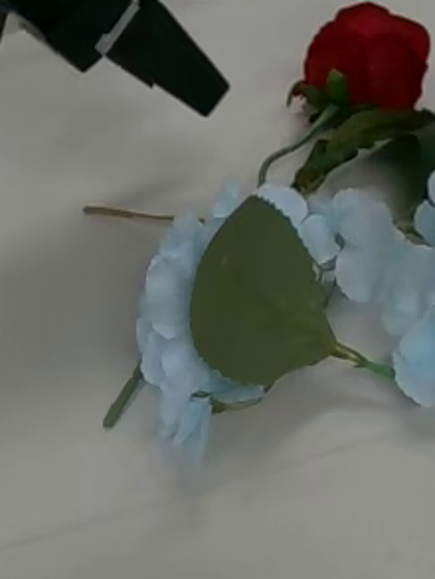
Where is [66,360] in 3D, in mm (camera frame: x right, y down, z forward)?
(-90, 43, 462)

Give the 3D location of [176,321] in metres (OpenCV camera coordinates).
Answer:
(-0.020, 0.016, 0.381)

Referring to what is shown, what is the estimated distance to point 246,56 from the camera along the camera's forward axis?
0.595 m

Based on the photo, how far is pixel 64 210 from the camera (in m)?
0.534

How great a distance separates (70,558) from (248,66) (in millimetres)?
374

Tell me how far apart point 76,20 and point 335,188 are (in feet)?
0.656

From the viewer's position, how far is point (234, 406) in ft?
1.343

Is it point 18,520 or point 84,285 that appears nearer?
point 18,520

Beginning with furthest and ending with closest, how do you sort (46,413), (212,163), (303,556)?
(212,163), (46,413), (303,556)

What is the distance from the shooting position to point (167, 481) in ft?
1.327

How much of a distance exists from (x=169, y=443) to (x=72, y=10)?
0.219m

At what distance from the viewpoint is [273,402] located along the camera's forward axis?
0.422 meters

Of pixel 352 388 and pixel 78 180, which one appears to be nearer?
pixel 352 388

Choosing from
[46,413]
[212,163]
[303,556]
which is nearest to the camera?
[303,556]

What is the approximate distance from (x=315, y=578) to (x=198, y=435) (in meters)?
0.097

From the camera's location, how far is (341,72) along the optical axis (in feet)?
1.609

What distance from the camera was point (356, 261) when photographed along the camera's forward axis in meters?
0.397

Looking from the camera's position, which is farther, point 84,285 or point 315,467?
point 84,285

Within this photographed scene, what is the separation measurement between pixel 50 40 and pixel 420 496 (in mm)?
284

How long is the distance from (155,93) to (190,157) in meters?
0.073

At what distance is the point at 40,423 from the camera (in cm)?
43.9

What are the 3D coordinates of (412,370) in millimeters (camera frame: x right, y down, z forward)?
(98, 41, 391)

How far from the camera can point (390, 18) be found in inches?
19.41
